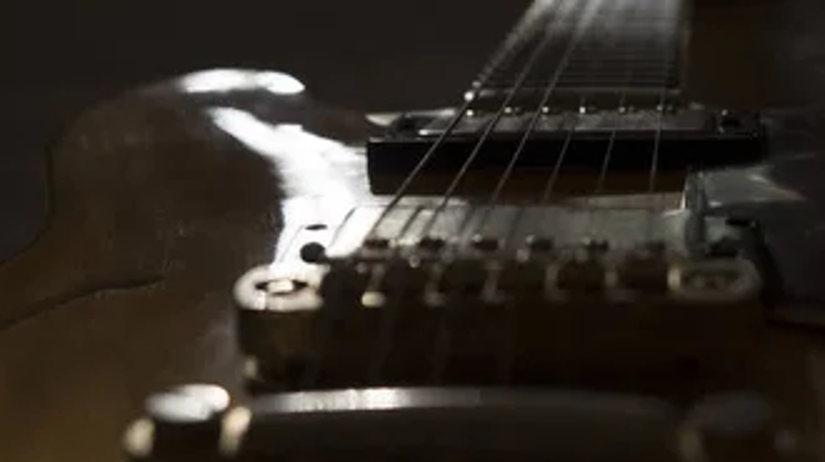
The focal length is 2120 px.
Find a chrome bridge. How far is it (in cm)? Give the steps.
Position in the image: (466, 445)
Opposite edges: (126, 440), (791, 450)
Size in the image = √((791 - 126)² + (450 - 440)²) = 665 px
True size ≈ 10.0 cm
Depth = focal length × true size / size in the image = 2120 × 10.0 / 665 = 31.9 cm
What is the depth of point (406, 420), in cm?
31.7
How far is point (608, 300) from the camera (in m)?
0.348
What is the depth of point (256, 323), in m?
0.354
